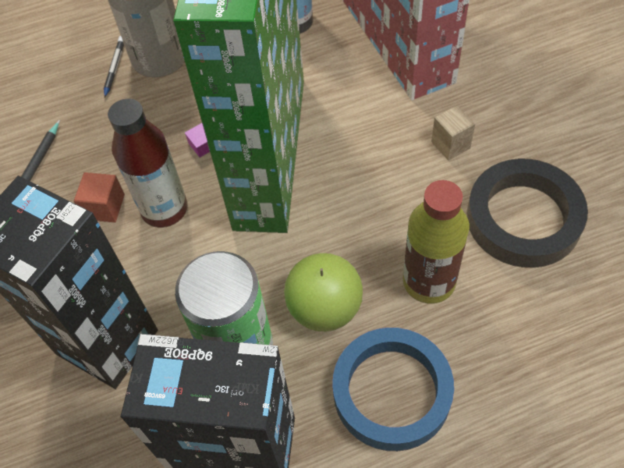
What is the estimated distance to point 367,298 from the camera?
2.346 ft

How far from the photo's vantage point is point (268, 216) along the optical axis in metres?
0.731

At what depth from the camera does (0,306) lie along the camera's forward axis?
73.2 centimetres

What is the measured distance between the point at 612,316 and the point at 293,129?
354 mm

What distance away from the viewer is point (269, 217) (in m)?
0.732

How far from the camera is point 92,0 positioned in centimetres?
94.8

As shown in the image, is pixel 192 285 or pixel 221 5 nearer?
pixel 221 5

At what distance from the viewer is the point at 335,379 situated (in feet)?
2.135

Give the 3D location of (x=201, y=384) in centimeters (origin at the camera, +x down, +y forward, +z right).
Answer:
(10.1, 50.9, -7.4)

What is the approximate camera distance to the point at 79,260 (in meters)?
0.545

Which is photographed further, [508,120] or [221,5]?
[508,120]

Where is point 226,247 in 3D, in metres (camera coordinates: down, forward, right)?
(0.014, 0.752, -0.084)

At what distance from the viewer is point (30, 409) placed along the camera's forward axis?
0.677 meters

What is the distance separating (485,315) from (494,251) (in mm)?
64

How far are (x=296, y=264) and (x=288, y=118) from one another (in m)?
0.149

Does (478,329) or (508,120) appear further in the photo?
(508,120)

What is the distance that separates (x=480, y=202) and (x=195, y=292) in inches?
11.85

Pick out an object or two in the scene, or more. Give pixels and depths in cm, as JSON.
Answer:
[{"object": "bottle", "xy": [435, 243], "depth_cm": 62.0}, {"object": "block", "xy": [101, 196], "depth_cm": 74.8}]
